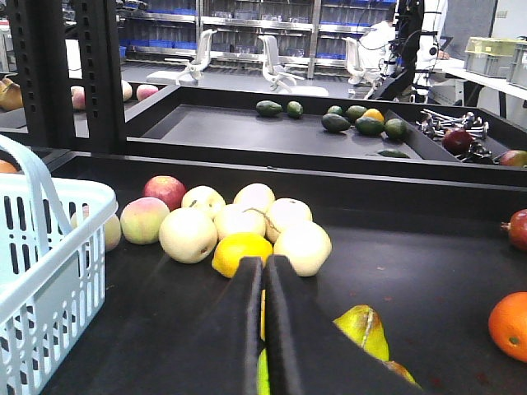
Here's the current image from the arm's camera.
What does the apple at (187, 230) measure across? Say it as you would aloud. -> three inches
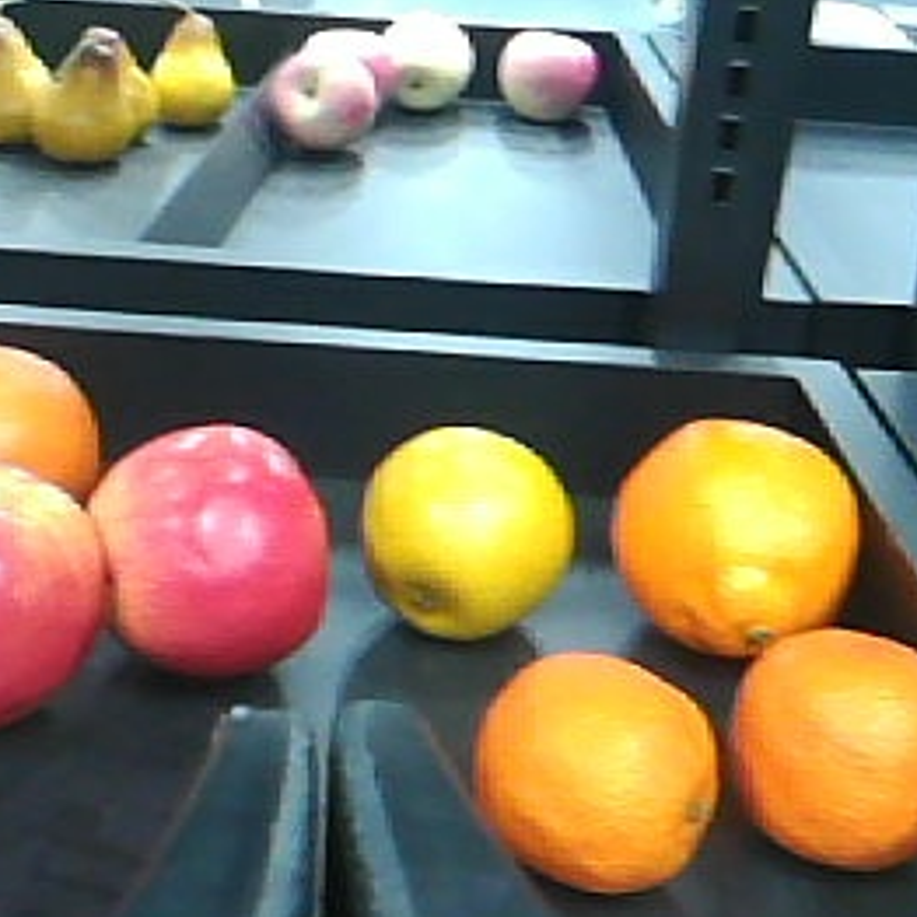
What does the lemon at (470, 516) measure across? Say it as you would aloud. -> three inches
